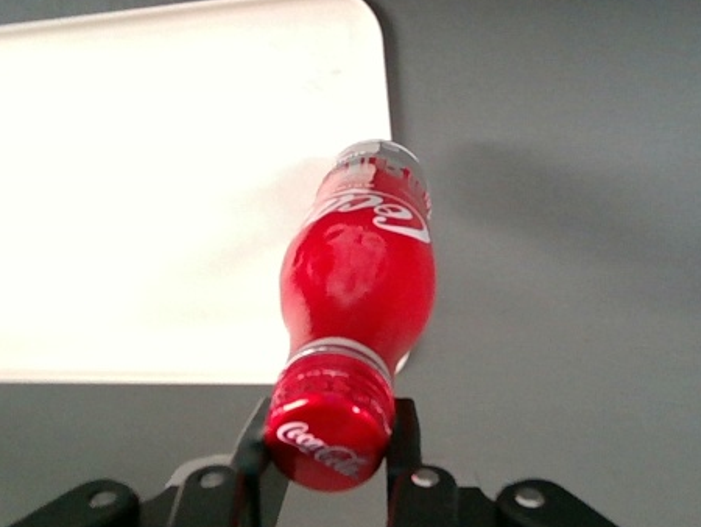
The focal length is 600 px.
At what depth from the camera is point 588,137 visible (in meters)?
0.356

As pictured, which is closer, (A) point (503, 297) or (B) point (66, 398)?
(A) point (503, 297)

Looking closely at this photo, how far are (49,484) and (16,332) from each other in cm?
14.4

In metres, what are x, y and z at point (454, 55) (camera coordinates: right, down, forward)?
(0.062, -0.125, 0.353)

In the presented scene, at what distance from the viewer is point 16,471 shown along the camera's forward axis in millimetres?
533

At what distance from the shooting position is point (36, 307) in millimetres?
470

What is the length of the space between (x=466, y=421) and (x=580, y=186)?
7.34 inches

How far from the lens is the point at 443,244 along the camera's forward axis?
395 mm

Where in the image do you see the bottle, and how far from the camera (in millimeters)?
(359, 270), 157 millimeters

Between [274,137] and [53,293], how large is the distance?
218 millimetres

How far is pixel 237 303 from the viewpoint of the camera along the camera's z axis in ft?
1.429

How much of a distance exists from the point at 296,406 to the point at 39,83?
1.245 feet

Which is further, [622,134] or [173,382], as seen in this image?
[173,382]

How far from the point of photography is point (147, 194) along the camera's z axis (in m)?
0.420

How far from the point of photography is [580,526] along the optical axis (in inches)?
3.78

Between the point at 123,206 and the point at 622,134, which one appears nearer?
the point at 622,134

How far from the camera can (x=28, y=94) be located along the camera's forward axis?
1.345ft

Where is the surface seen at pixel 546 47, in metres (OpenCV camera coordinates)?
(0.115, -0.127, 0.342)
